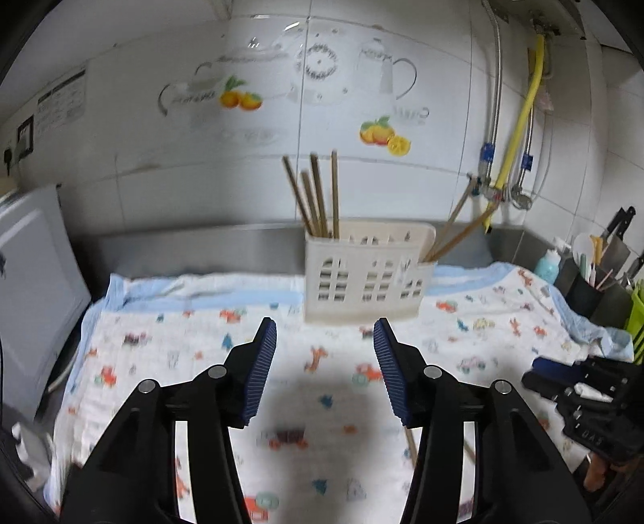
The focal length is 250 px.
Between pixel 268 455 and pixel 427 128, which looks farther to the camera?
pixel 427 128

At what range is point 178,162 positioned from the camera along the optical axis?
1.090 ft

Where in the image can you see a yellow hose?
[524,112]

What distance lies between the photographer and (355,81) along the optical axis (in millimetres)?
322

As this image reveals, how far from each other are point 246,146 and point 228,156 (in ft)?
0.11

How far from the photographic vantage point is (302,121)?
1.131ft

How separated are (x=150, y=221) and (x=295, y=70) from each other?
13.90 inches

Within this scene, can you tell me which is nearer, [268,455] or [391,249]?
[268,455]

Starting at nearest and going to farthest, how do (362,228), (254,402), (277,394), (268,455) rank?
(254,402) → (268,455) → (277,394) → (362,228)

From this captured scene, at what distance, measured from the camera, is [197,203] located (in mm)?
375

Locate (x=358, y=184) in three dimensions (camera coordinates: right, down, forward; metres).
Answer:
(0.063, -0.136, 0.418)

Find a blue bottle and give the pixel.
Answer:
[548,266]

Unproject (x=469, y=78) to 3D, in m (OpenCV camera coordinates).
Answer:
(0.297, -0.370, 0.332)

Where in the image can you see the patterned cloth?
[181,363]

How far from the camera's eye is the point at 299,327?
1.190 feet

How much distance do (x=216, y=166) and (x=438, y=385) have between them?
15.82 inches

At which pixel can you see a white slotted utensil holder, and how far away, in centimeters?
(362,278), 32.9 centimeters

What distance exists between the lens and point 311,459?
0.20 metres

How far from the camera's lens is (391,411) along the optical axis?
0.25 metres

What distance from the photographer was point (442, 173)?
1.428 feet

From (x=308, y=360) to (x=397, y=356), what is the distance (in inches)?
9.65

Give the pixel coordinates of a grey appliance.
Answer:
(36,282)
